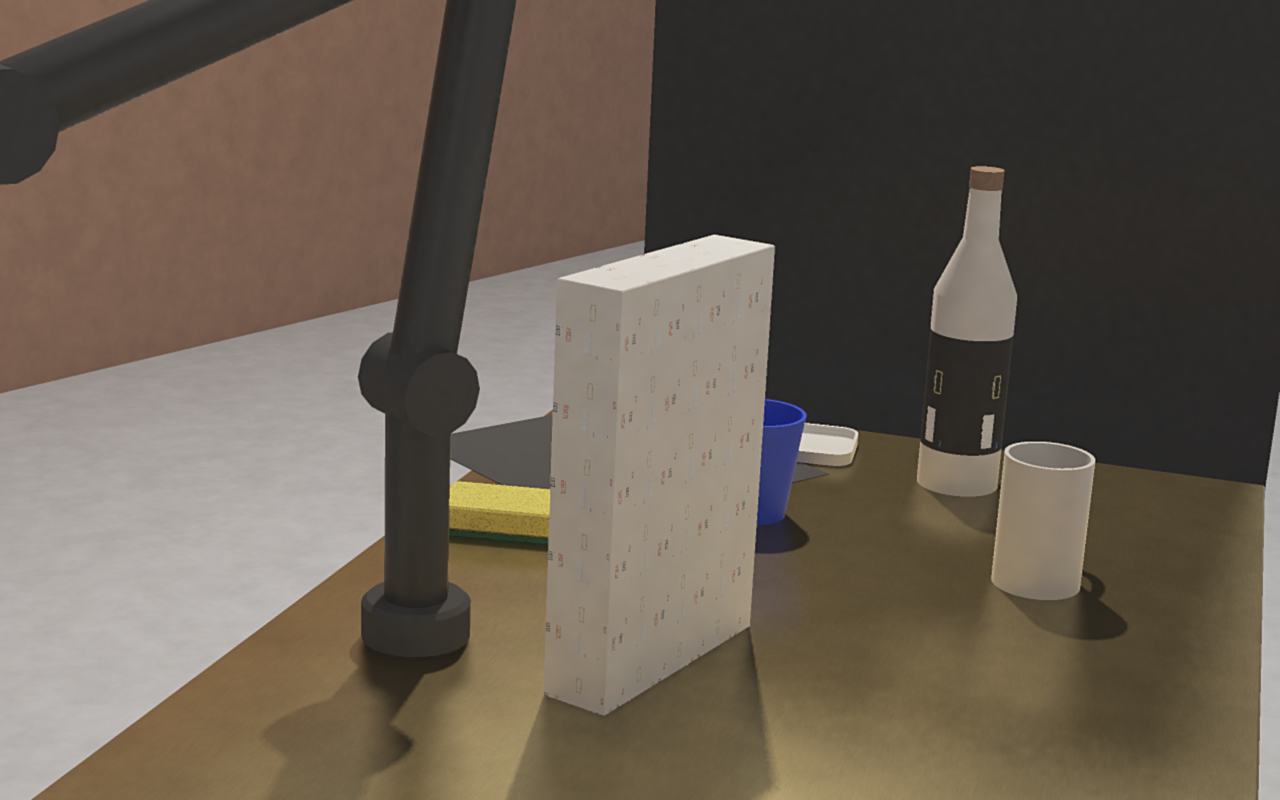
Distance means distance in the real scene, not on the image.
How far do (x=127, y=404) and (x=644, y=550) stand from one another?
3143 mm

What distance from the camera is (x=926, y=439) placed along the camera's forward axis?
176.0 centimetres

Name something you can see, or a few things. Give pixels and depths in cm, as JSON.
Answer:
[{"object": "mug", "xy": [1042, 520], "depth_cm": 149.8}, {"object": "box", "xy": [654, 465], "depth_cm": 127.1}]

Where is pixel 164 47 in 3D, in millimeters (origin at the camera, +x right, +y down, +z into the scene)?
(-267, -198, 1053)

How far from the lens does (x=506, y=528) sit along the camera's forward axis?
1585mm

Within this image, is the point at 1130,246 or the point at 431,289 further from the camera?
the point at 1130,246

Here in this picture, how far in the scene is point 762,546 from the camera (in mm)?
1604

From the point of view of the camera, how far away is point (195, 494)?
3666 mm

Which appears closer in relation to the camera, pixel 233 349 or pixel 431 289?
pixel 431 289

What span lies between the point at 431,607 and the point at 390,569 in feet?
0.133

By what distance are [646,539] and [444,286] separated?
22.3cm

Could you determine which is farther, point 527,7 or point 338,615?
point 527,7

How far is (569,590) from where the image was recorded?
1.273 meters

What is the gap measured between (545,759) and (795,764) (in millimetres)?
163

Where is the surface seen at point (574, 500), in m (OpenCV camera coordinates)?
(-0.044, 0.067, 1.254)

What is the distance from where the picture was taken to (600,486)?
1.239m

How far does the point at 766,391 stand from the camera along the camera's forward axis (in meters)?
2.233

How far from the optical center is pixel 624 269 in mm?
1255
